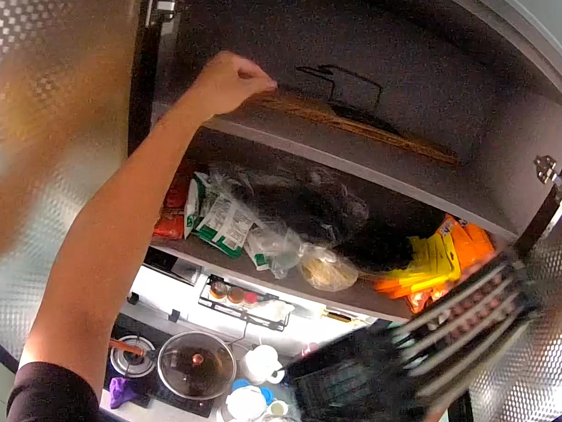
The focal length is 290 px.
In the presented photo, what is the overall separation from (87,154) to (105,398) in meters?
1.11

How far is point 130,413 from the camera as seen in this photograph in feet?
2.91

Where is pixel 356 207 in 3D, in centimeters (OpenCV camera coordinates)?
(18.3, -0.7, 67.1)

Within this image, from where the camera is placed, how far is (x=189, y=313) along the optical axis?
1299mm

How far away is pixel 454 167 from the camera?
0.56m

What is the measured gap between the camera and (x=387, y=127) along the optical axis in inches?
20.94

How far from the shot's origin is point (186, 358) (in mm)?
1135

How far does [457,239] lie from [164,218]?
0.67 meters

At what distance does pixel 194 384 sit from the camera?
3.396ft

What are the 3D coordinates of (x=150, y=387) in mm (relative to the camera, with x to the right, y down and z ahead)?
(-533, 781, 971)

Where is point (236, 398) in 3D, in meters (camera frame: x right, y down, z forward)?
(-0.139, 0.693, 0.883)

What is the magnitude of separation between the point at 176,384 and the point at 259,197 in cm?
96.4

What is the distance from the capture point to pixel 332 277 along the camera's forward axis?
56.0 centimetres

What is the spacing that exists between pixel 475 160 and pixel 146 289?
150.2cm

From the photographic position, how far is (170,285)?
1428mm

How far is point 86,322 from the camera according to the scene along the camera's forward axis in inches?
7.53
